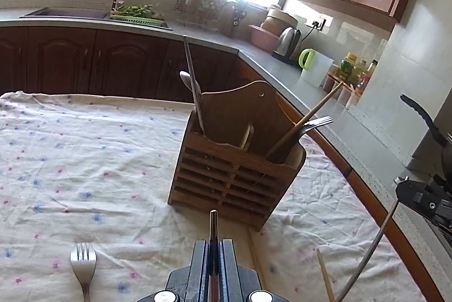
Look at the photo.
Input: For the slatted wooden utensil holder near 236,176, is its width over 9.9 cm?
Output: Yes
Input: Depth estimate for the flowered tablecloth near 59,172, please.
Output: The depth is 33.7 cm.
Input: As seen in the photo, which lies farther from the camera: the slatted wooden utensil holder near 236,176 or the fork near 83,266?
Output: The slatted wooden utensil holder is the farther one.
